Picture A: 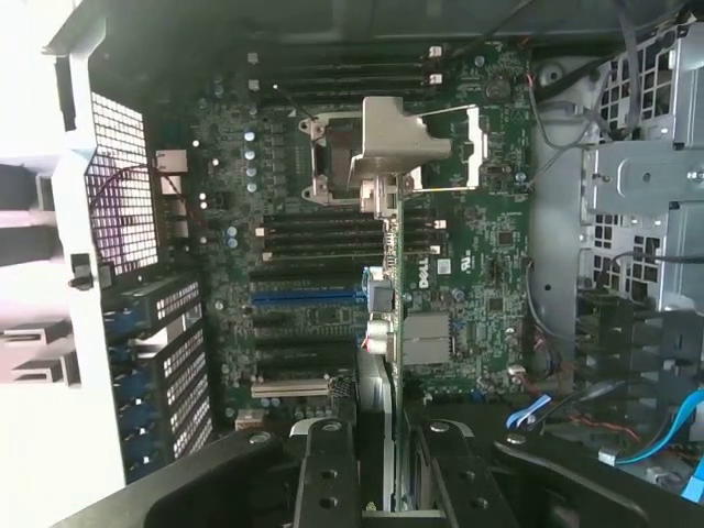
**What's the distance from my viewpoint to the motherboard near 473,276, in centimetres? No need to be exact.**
It's roughly 38 cm from the lens.

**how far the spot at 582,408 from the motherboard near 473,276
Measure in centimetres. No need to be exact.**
About 13 cm, straight-line.

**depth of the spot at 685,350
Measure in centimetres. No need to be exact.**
Looks like 31 cm.

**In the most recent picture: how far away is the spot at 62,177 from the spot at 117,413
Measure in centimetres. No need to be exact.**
roughly 13 cm

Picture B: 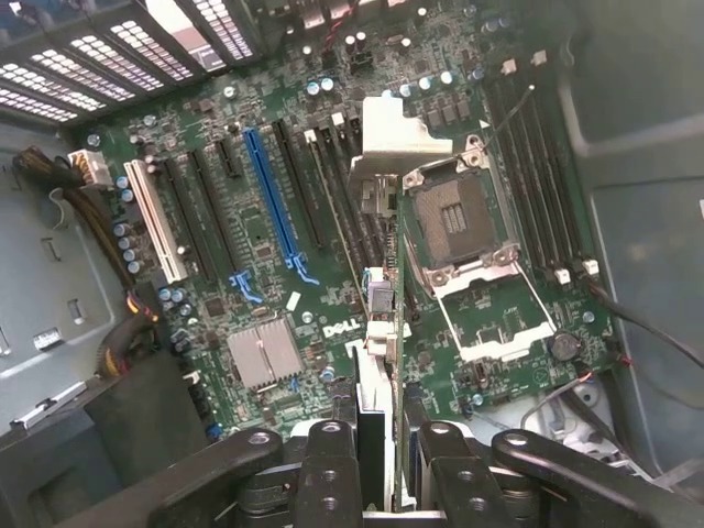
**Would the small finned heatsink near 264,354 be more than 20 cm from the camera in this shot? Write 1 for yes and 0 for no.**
1

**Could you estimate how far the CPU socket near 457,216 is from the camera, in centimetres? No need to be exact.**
The CPU socket near 457,216 sits about 30 cm away.

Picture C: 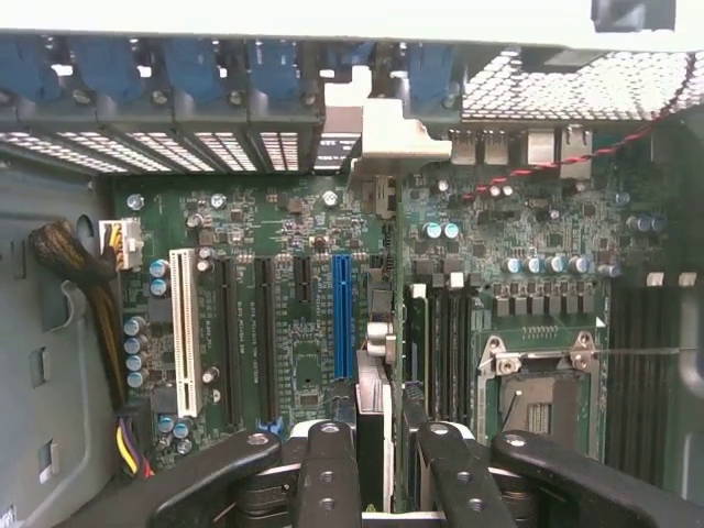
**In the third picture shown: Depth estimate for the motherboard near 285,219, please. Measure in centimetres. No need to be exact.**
The motherboard near 285,219 sits about 23 cm away.

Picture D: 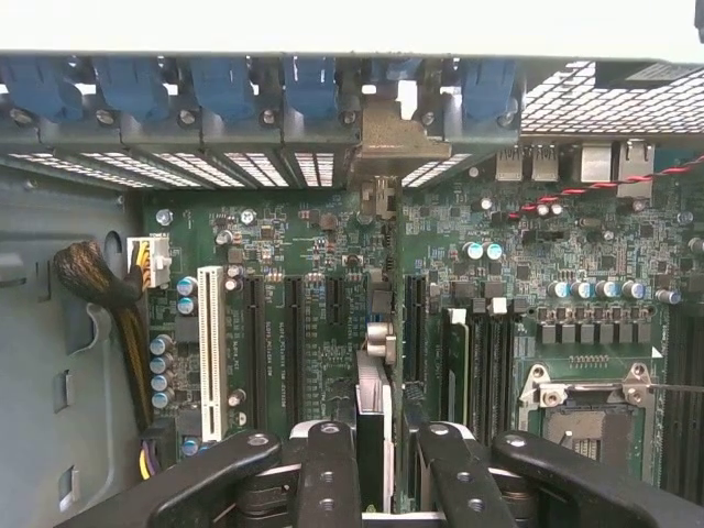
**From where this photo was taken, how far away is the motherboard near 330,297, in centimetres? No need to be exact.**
Somewhere near 21 cm.

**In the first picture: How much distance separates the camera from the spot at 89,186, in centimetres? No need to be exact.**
Depth: 22 cm.

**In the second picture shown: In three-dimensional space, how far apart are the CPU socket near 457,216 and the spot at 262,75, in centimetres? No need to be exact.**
About 17 cm.

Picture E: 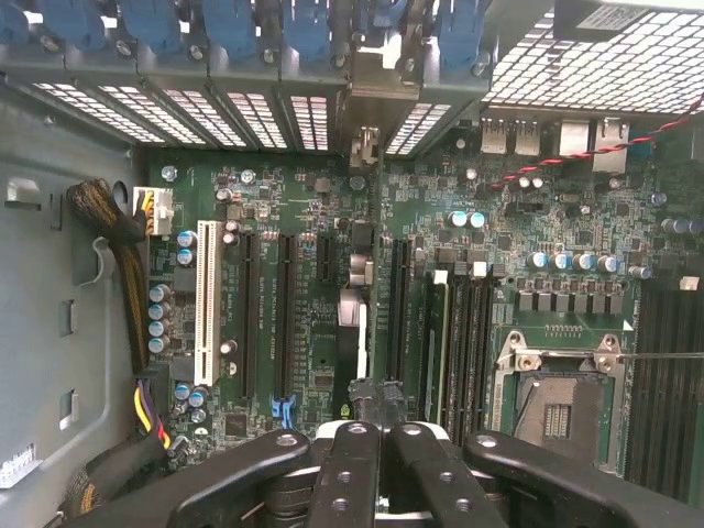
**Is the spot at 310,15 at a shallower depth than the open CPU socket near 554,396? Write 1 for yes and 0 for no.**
1

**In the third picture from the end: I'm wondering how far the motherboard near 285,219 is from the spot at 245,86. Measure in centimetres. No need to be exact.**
roughly 12 cm

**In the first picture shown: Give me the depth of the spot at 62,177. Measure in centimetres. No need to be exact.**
22 cm, roughly.

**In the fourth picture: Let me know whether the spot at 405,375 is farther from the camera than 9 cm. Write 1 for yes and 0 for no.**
1

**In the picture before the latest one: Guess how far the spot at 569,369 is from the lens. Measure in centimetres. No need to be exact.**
The spot at 569,369 sits about 23 cm away.

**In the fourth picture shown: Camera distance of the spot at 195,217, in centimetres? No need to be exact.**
Maybe 22 cm.

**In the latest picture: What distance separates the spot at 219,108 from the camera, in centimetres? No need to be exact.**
I'd estimate 15 cm.

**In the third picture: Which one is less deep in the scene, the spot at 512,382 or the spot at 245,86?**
Looks like the spot at 245,86.

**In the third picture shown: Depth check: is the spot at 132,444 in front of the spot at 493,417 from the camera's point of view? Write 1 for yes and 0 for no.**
1

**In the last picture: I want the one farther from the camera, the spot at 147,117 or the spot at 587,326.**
I'd go with the spot at 587,326.

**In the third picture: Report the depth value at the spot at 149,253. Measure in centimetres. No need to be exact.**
It's about 22 cm away.

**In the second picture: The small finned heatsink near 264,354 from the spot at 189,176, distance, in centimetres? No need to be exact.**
Roughly 14 cm in a straight line.

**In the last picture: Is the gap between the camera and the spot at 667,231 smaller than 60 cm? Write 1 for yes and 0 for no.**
1

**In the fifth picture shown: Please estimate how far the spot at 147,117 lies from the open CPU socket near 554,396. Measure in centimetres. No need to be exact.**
approx 25 cm

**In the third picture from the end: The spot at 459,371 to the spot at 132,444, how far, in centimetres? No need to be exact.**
Roughly 17 cm.

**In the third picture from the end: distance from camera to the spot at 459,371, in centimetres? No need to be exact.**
Depth: 25 cm.

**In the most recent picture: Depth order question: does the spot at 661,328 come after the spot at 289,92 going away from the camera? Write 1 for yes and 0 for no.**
1

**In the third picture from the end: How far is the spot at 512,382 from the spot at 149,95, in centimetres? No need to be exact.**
Straight line: 23 cm.

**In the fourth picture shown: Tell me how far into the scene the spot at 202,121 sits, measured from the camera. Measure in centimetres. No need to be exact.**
Depth: 11 cm.

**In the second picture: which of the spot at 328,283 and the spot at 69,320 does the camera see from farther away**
My answer is the spot at 328,283.

